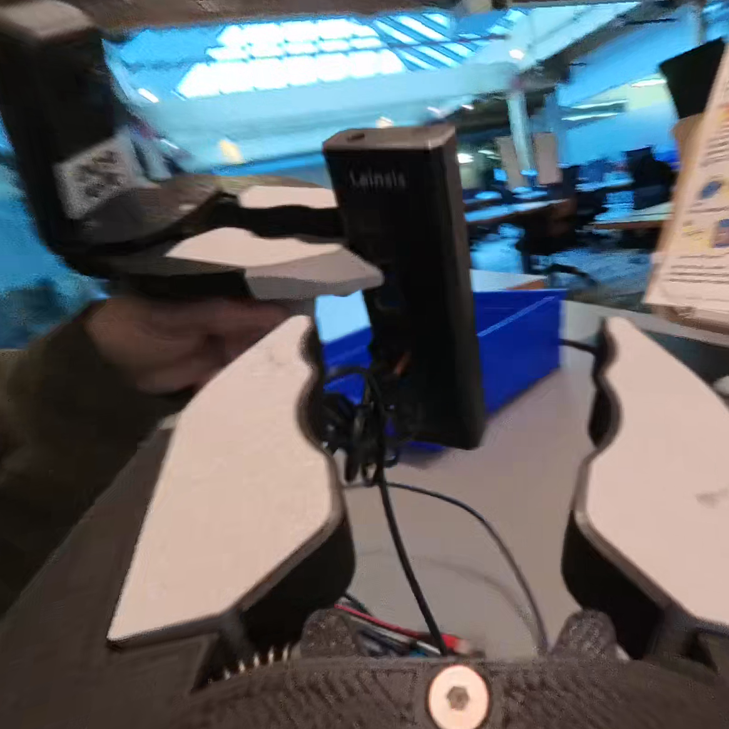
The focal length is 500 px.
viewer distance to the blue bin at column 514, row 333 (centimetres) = 56.9
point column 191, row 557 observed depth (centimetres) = 7.4
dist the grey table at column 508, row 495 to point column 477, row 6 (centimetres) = 574.3
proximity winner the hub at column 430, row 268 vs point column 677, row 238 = hub at column 430, row 268
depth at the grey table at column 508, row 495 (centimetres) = 41.7
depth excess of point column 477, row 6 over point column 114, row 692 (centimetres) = 466.2
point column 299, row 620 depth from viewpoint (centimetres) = 7.4
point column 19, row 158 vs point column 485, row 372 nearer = point column 19, row 158
